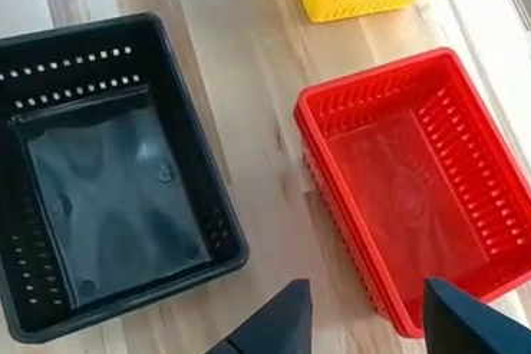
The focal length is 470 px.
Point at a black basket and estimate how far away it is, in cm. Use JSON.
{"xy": [108, 219], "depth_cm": 28.9}
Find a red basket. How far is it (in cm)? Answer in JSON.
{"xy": [429, 198], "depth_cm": 33.8}
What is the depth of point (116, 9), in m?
0.332
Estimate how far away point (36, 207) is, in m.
0.281
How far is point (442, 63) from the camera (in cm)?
30.6
